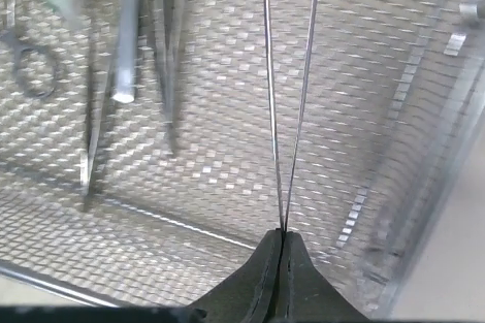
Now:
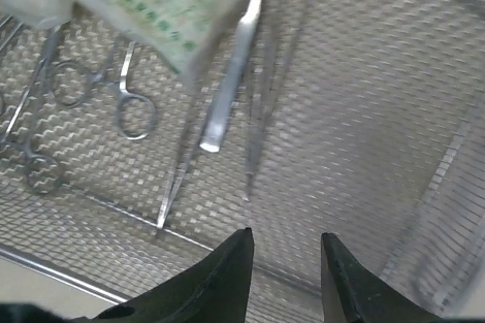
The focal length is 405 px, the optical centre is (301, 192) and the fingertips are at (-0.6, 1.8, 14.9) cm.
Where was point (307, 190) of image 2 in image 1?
[243, 136]
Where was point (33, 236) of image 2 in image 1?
out of view
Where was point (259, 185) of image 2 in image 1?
[186, 135]
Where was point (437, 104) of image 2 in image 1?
[386, 10]
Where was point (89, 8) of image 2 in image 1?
out of view
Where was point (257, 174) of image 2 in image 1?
[181, 123]
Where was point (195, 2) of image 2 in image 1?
out of view
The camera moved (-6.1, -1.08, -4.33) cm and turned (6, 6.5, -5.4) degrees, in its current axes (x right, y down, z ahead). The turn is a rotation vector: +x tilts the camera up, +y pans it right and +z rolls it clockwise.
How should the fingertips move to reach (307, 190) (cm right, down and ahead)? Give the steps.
In image 1: (243, 136)
Lens distortion: small
With the camera's turn undone = (243, 136) rotated by (-6, -6.5, 5.4) degrees = (200, 171)
Parallax in x = 200 - 307 = -107 px
Pixels from centre = 200 - 301 = -101 px
Depth = (focal length * move right - pixels from centre * move ahead) / parallax = (405 * (-6.1) - (-101) * (-4.33)) / (-107) = (-2470.5 - 437.33) / (-107) = -2907.83 / (-107) = 27.2 cm
Right of the camera = (x - centre x) * depth / focal length = (307 - 301) * 27.2 / 405 = 0.4 cm
Down from the camera = (y - centre y) * depth / focal length = (190 - 192) * 27.2 / 405 = -0.1 cm
Offset = (right, down, depth) - fingertips = (0.4, -0.1, 27.2) - (-0.6, 1.8, 14.9) = (1.0, -1.9, 12.3) cm
Would the fingertips close on that exact spot? no
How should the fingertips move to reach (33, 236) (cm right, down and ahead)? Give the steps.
In image 1: out of view, so can't triangulate
Depth by eye: about 24.0 cm
Right of the camera: about -16.1 cm
Down from the camera: about 2.7 cm
Offset = (right, down, depth) - fingertips = (-16.1, 2.7, 24.0) - (-0.6, 1.8, 14.9) = (-15.5, 0.9, 9.1) cm
Would the fingertips close on that exact spot? no
